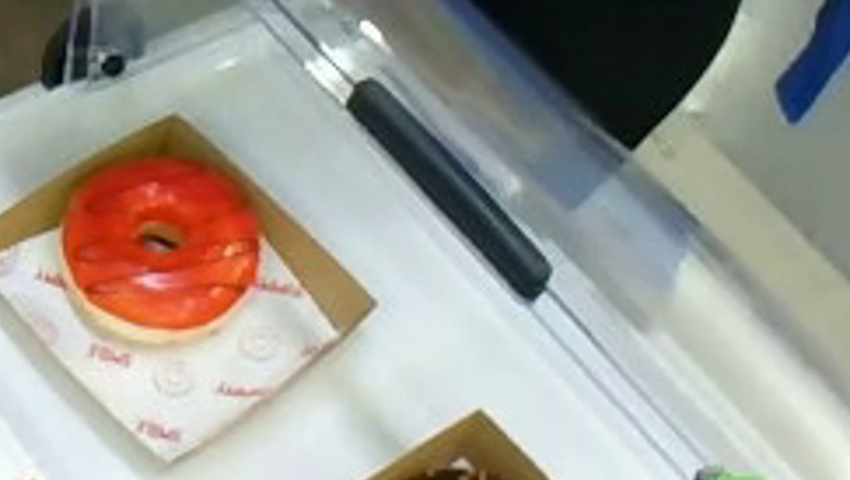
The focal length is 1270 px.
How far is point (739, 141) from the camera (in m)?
2.070
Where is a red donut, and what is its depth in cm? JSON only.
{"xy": [159, 232], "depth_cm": 57.1}
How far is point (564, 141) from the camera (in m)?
0.456
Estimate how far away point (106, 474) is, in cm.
51.9
